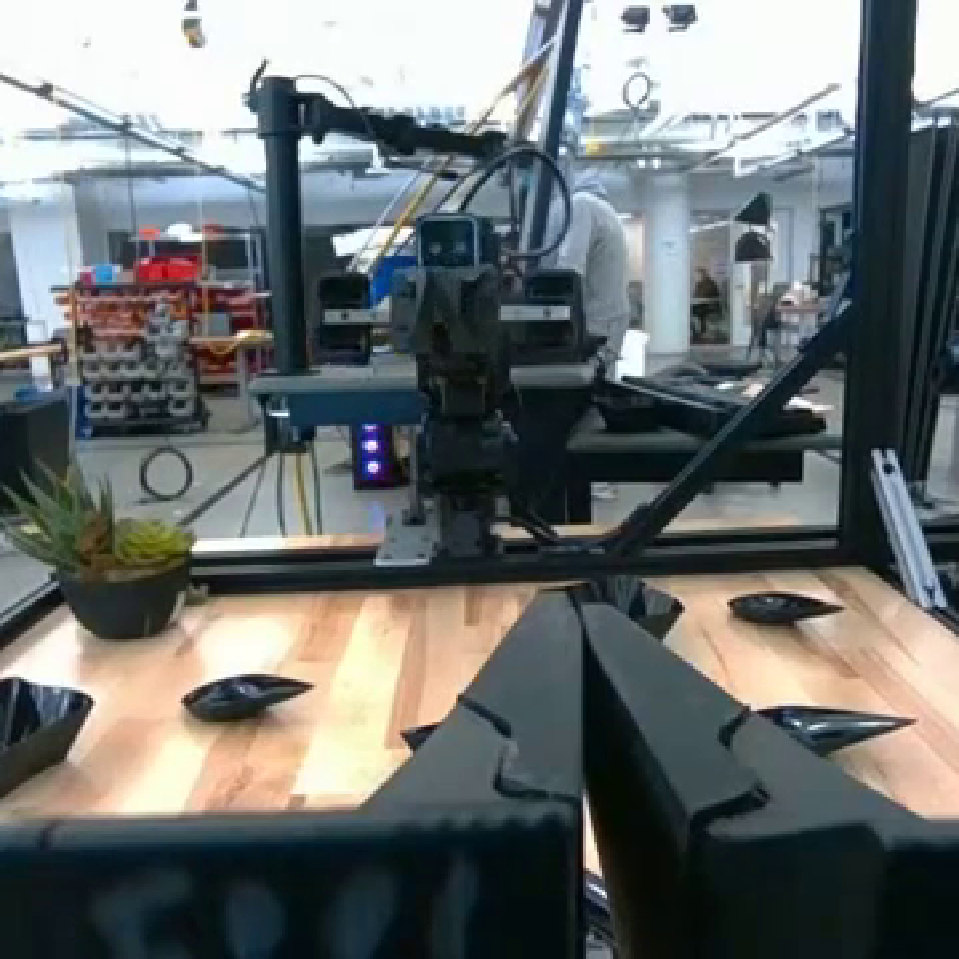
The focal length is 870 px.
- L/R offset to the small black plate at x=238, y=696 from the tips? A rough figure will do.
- For the small black plate at x=238, y=696: 16 centimetres left.
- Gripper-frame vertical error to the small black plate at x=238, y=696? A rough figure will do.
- The up/down offset of the small black plate at x=238, y=696 from the tool axis, in the end effector's frame, is 21 centimetres down.
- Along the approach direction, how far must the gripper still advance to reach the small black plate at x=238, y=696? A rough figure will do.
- 30 centimetres from the fingertips.
